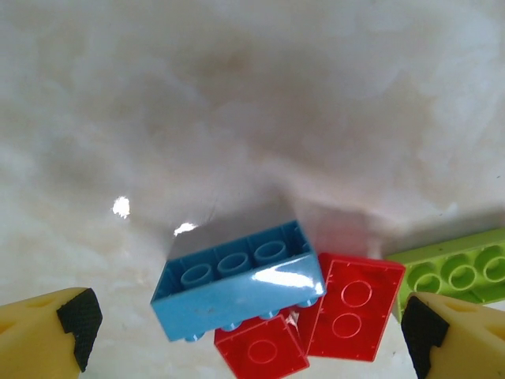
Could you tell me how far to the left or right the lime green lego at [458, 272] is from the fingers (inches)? Around 3.8 in to the right.
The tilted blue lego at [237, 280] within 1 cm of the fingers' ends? no
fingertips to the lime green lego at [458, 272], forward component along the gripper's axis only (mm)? About 44 mm, forward only.
